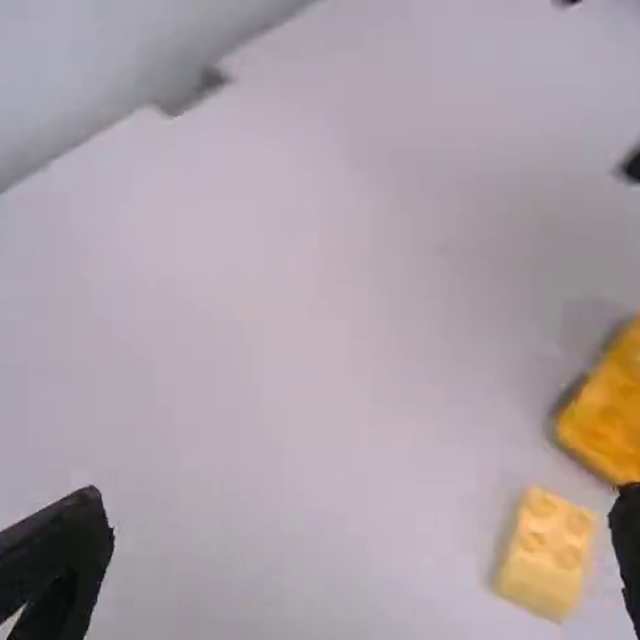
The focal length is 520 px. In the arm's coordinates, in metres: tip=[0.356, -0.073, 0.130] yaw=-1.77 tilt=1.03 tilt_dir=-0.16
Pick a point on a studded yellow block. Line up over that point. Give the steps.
Studded yellow block: at (542, 570)
Going straight down, the gripper lands at: (388, 598)
Error right in the image ≈ 0.066 m
Error up in the image ≈ 0.009 m
Image right, in the arm's axes = (cos(yaw), sin(yaw)) = (cos(-1.77), sin(-1.77)) = (-0.198, -0.980)
Image up, in the arm's axes = (-sin(yaw), cos(yaw)) = (0.980, -0.198)
Move = error right × image right + error up × image up = 0.066 × (-0.198, -0.980) + 0.009 × (0.980, -0.198) = (-0.004, -0.066) m
New position = tip + move = (0.356, -0.073) + (-0.004, -0.066) = (0.352, -0.139) m
Length of the move = √((-0.004)² + (-0.066)²) = 0.066 m
Lined up to begin with (within 0.02 m)? 0.066 ≥ 0.02, so no
